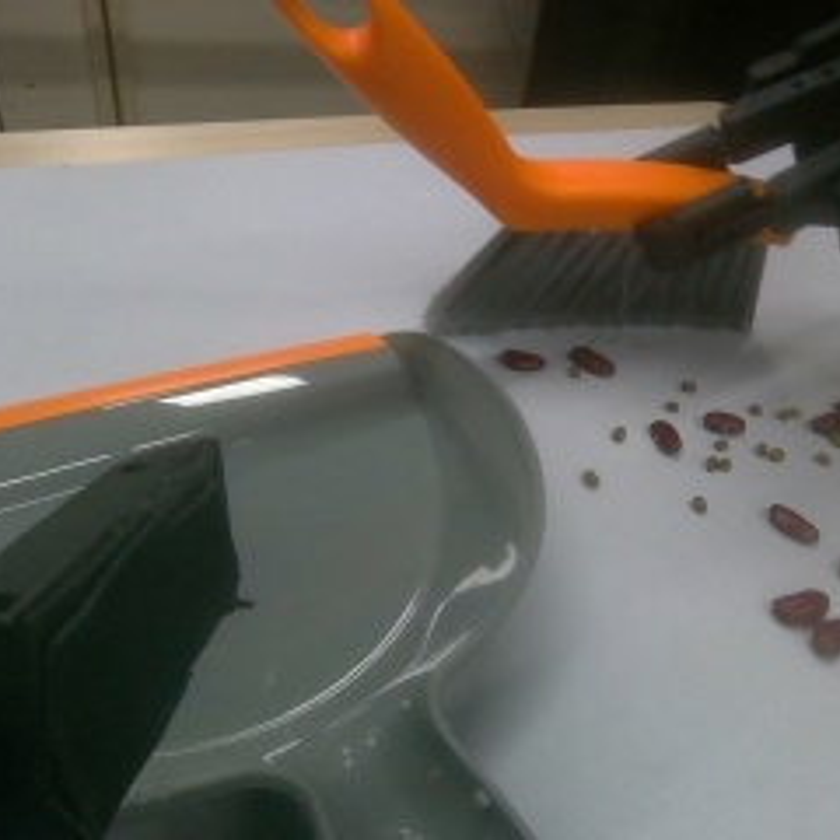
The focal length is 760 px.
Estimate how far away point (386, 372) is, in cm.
25.5
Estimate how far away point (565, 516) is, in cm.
22.7
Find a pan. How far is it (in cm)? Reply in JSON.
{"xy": [281, 526], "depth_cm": 20.1}
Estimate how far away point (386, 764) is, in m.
0.124
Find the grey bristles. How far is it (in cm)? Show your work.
Location: (596, 278)
Edge pixels: (449, 283), (761, 283)
Span in the image = 761 - 449 = 312 px
True span ≈ 12.6 cm
Depth = focal length * true span / span in the image = 760 * 12.6 / 312 = 30.7 cm
